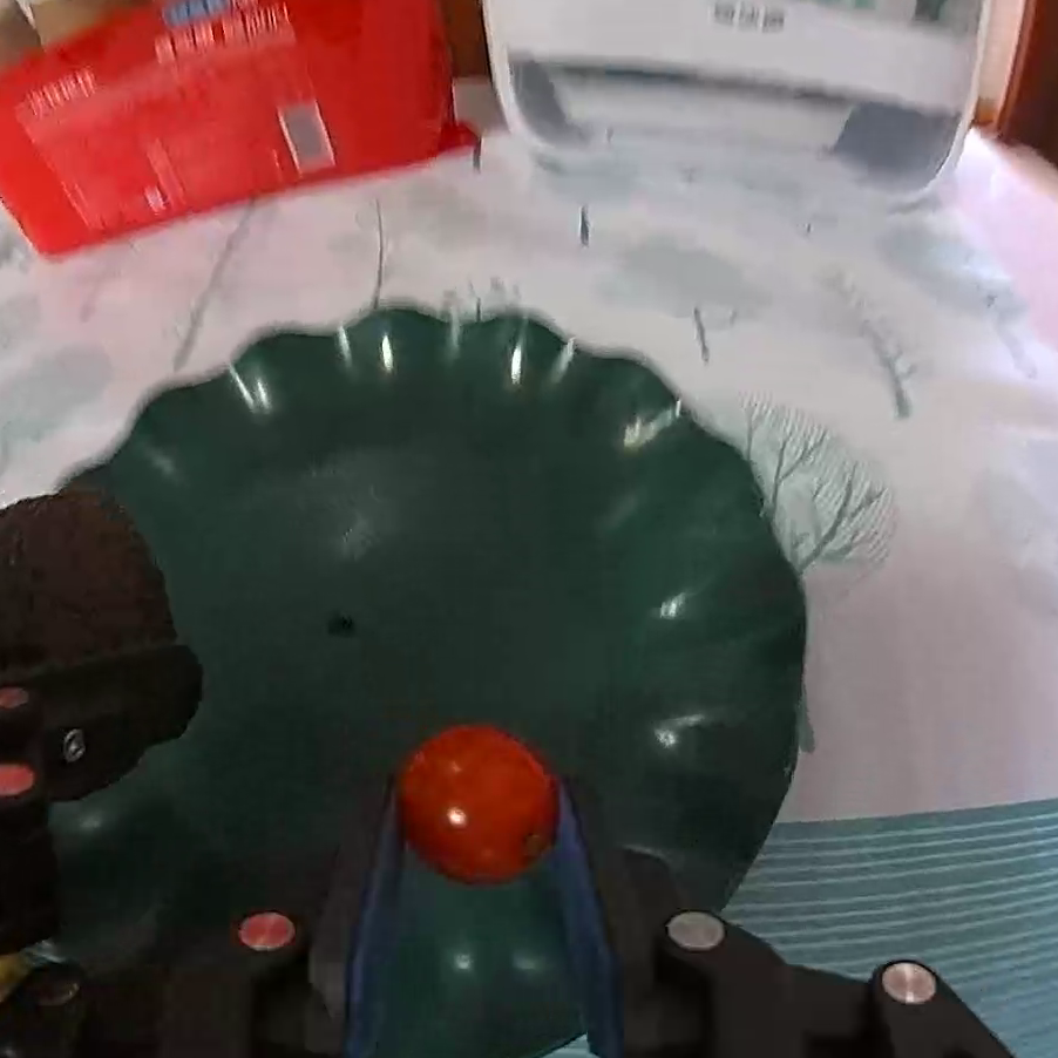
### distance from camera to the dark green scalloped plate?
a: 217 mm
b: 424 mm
a

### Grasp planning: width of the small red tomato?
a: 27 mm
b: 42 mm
a

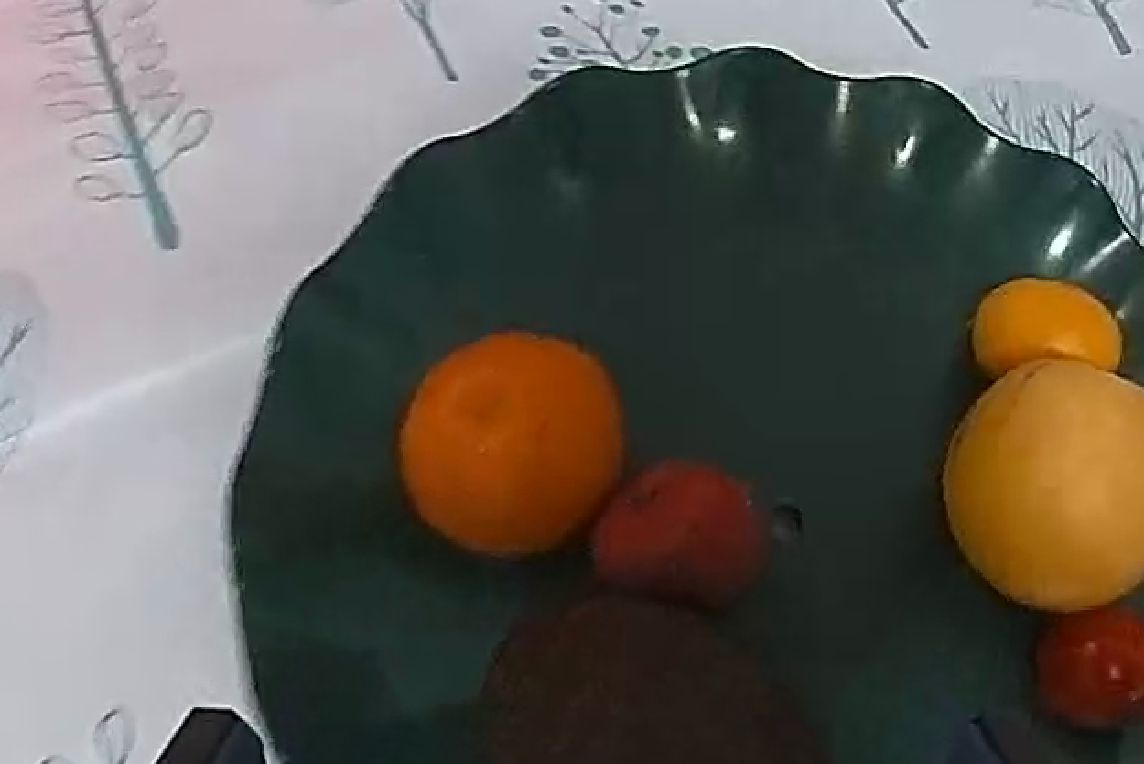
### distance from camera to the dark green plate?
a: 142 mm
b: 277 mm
b

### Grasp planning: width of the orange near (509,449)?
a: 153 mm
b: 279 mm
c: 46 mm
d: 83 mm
c

